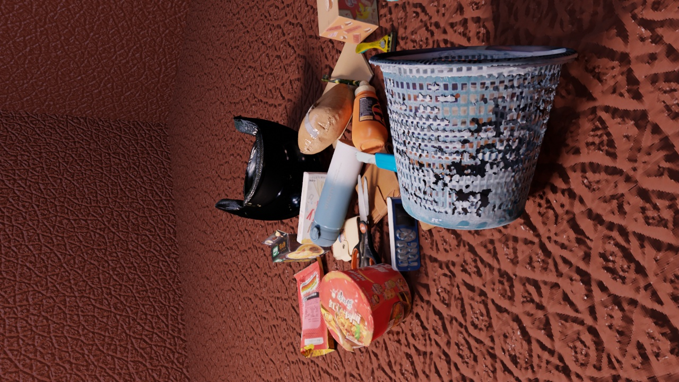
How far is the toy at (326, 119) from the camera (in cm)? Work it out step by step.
Opposite edges: (345, 84), (307, 154)
Real size across the view ≈ 16.3 cm
Size in the image = sqrt((345 - 307)^2 + (154 - 84)^2) = 80 px
Focal length ≈ 490 px
Depth = focal length * real size / size in the image = 490 * 16.3 / 80 = 99.8 cm
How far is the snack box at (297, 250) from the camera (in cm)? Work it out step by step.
Opposite edges: (270, 250), (329, 248)
Real size across the view ≈ 13.6 cm
Size in the image = sqrt((329 - 270)^2 + (250 - 248)^2) = 59 px
Depth = focal length * real size / size in the image = 490 * 13.6 / 59 = 112.9 cm
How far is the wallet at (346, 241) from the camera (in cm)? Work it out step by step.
Opposite edges: (357, 216), (338, 260)
Real size across the view ≈ 10.0 cm
Size in the image = sqrt((357 - 338)^2 + (260 - 216)^2) = 48 px
Depth = focal length * real size / size in the image = 490 * 10.0 / 48 = 102.1 cm
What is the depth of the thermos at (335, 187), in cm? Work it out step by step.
Opposite edges: (352, 145), (320, 246)
Real size across the view ≈ 21.3 cm
Size in the image = sqrt((352 - 320)^2 + (246 - 145)^2) = 106 px
Depth = focal length * real size / size in the image = 490 * 21.3 / 106 = 98.5 cm
